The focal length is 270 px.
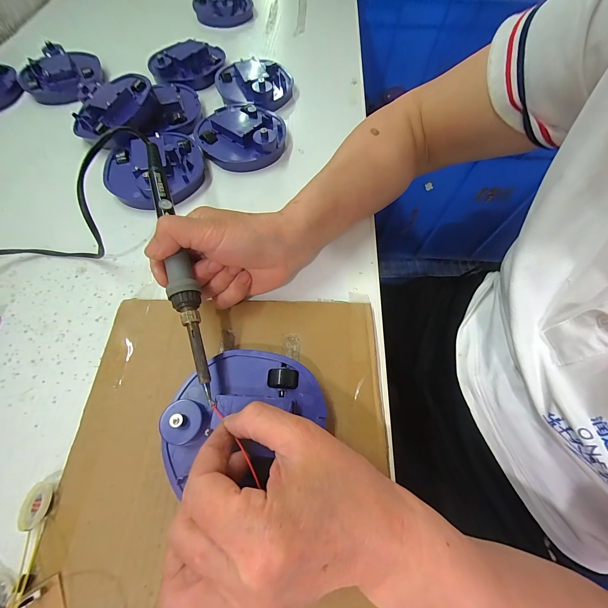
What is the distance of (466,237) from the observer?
64.8cm

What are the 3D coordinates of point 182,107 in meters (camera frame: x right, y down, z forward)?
(-0.155, -0.252, 0.349)

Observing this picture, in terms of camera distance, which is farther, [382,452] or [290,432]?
[382,452]

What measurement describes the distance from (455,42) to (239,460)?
1074 millimetres

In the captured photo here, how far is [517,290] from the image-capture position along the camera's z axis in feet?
0.712

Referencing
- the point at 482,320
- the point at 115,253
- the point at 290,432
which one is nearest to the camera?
the point at 290,432

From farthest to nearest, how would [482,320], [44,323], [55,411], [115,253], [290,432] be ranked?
[482,320] > [115,253] > [44,323] > [55,411] > [290,432]

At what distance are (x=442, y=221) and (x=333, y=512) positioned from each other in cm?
62.7

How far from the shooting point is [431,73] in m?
0.777

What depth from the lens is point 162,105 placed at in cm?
34.1

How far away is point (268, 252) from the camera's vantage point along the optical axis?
0.210m

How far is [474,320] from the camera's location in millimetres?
316

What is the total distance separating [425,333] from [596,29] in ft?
1.040

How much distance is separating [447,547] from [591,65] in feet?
0.967

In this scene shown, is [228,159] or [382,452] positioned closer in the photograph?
[382,452]

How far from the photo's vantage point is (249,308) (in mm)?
244

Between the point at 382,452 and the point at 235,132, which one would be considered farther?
the point at 235,132

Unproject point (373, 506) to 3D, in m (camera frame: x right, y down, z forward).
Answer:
(0.034, 0.098, 0.132)

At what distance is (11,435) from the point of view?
0.204 metres

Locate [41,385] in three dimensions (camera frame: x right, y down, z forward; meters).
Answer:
(-0.212, 0.066, 0.220)

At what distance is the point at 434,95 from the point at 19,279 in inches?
16.95

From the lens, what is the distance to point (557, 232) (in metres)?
0.189

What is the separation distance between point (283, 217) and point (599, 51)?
0.217 m
